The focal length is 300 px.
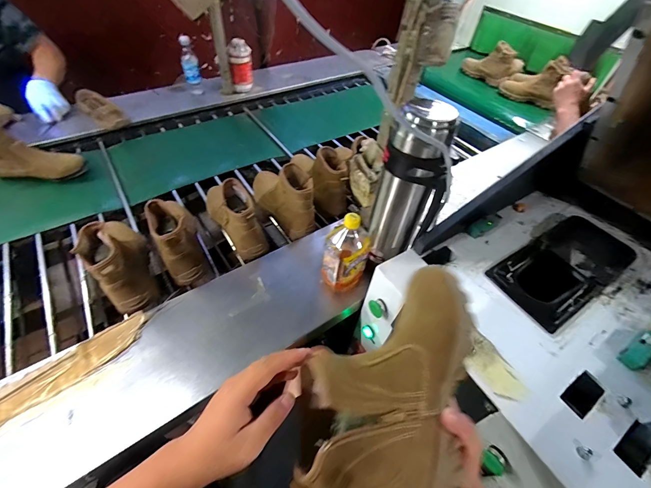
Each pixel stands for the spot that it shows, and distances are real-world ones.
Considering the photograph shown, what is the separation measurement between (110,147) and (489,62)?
200.1 cm

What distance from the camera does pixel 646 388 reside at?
0.49 metres

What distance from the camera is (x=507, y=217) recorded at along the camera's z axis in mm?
751

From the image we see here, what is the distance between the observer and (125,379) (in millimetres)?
583

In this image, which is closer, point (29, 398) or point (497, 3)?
point (29, 398)

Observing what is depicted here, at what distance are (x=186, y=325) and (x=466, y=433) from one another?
1.869 feet

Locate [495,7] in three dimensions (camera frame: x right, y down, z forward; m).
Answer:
(1.183, -1.651, 2.099)

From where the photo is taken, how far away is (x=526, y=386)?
0.48 meters

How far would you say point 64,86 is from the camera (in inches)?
50.03

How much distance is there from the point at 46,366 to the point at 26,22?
174.6 cm

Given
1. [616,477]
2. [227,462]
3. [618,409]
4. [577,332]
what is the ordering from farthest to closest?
[577,332] > [618,409] > [616,477] > [227,462]

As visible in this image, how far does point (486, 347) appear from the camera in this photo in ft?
1.67

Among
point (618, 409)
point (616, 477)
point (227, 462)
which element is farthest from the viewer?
point (618, 409)

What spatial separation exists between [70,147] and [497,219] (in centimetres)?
149.7

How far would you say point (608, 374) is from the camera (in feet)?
1.64

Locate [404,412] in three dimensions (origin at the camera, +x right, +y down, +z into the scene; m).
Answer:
(0.080, 0.170, 0.305)

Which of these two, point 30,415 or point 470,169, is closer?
point 30,415

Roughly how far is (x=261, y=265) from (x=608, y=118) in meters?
0.76

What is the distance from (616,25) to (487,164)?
2.741 feet

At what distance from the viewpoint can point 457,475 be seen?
0.30m

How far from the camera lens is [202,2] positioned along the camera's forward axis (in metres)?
0.31

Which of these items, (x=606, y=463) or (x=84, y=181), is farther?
(x=84, y=181)

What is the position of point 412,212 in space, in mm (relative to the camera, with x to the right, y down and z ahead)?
(180, -64, 619)
